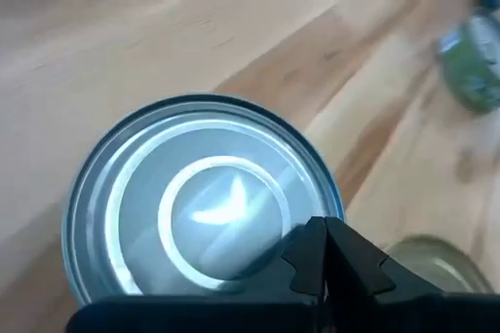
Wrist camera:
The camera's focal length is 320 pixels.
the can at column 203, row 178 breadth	8cm
